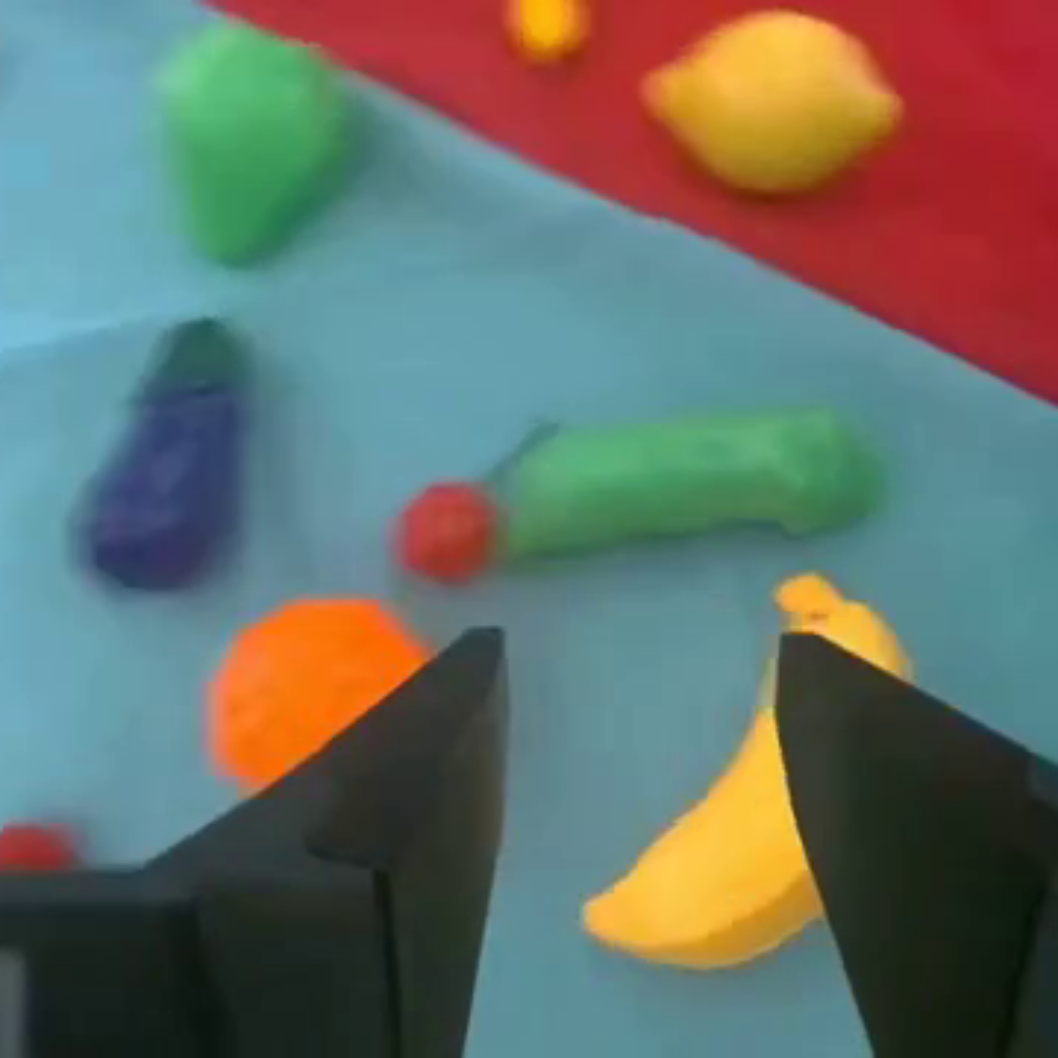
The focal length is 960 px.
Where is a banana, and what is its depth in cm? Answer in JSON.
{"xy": [730, 824], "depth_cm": 19.9}
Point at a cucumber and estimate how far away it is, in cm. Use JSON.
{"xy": [677, 480], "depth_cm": 22.0}
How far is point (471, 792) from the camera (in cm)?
8.2
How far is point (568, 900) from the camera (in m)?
0.217
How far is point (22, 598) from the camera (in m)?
0.254
